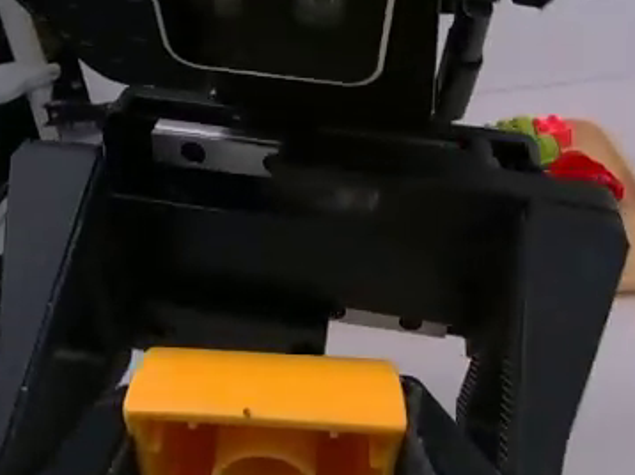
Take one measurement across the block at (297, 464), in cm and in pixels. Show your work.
Real size ≈ 3.0 cm
Edge pixels: (139, 464), (396, 464)
Apparent size = 396 - 139 = 257 px
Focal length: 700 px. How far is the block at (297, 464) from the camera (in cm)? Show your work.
Distance from the camera = focal length · real size / apparent size = 700 · 3.0 / 257 = 8.2 cm
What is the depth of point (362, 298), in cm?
16.5
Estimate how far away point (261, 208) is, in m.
0.157
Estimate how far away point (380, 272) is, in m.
0.160
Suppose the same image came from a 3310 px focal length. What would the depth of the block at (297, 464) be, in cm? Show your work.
Distance from the camera = focal length · real size / apparent size = 3310 · 3.0 / 257 = 38.6 cm
